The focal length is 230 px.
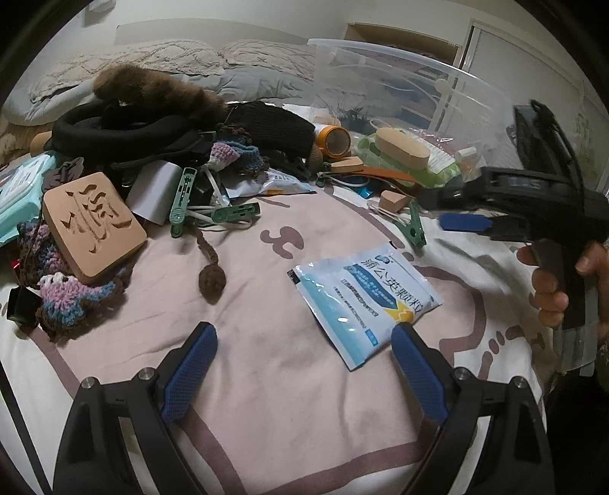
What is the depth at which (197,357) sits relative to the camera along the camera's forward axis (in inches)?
3.28

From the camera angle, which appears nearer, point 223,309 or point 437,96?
point 223,309

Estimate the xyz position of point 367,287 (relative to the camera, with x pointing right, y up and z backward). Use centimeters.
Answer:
(4.1, -1.7, -14.2)

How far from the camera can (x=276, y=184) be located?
0.709 feet

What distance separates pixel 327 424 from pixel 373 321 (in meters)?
0.06

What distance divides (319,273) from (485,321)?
14.5 cm

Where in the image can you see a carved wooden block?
[93, 229]

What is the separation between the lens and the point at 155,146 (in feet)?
0.43

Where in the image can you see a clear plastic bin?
(381, 76)

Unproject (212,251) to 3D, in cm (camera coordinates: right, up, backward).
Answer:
(-5.5, 0.5, -13.7)

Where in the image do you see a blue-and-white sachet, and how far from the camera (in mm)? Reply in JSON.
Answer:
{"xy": [365, 293], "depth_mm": 137}

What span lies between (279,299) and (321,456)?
0.09 meters

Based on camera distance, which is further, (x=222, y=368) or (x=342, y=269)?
(x=342, y=269)

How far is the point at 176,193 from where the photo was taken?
0.499 feet

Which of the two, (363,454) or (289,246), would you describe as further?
(289,246)

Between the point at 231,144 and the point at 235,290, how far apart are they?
0.462 ft

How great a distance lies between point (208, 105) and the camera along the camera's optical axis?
0.531 feet

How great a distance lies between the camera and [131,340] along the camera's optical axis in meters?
0.09

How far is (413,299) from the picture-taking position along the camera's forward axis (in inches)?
5.61

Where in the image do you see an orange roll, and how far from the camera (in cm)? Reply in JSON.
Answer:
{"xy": [335, 142], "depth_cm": 26.2}

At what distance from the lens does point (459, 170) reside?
0.29 meters
